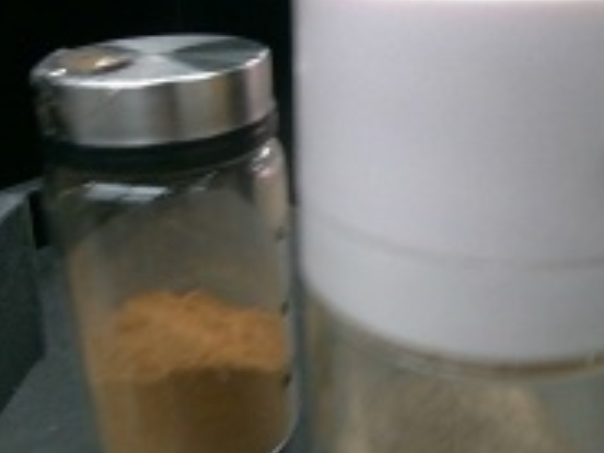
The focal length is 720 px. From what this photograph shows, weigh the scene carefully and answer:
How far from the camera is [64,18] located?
1.470 meters

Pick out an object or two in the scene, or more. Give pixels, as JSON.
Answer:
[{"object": "white cap", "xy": [503, 218]}, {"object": "metal lid", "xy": [159, 100]}]

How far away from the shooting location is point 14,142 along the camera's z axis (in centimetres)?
144.5

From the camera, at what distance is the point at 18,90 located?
1.424 meters

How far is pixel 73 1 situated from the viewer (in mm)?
1479
